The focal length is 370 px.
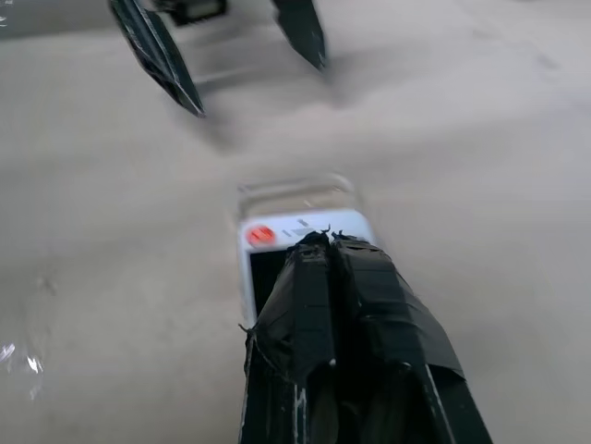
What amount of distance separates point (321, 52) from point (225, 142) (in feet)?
0.252

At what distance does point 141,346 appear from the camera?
0.444ft

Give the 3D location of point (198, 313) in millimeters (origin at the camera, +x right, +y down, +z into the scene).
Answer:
(-37, 36, 145)

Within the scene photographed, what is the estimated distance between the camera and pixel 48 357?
5.16 inches

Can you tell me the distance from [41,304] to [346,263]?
0.131 metres

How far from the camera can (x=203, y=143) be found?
0.631ft

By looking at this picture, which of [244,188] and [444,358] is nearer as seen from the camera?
[444,358]

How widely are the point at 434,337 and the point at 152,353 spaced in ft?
0.356

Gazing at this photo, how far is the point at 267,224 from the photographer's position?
17.0 centimetres

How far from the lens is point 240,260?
0.523 feet

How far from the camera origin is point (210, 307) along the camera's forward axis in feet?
0.481

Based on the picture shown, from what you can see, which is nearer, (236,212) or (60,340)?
(60,340)

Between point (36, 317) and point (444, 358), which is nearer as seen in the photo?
point (444, 358)

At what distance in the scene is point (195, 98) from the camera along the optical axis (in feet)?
0.590

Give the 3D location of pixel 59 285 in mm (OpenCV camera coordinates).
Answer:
(-94, 26, 146)

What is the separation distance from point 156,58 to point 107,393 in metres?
0.147

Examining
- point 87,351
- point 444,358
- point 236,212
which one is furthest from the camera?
point 236,212

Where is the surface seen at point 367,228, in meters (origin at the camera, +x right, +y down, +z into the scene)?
(0.035, 0.003, 0.169)

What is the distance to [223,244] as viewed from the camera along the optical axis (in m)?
0.162

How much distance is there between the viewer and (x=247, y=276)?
0.156 m

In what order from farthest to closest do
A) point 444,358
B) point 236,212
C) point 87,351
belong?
point 236,212, point 87,351, point 444,358

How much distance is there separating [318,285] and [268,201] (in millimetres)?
112

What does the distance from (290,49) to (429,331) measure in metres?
0.223
